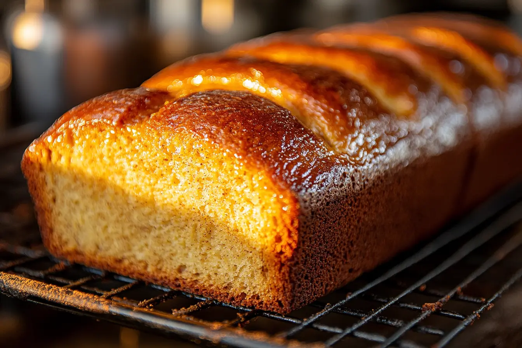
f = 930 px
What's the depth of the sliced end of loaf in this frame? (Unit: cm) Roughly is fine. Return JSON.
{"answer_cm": 33}

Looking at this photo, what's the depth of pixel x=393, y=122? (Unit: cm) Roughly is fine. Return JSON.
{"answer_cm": 37}

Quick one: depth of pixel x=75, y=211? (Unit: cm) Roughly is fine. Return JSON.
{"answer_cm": 35}

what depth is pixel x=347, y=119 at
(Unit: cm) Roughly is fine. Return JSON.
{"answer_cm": 35}

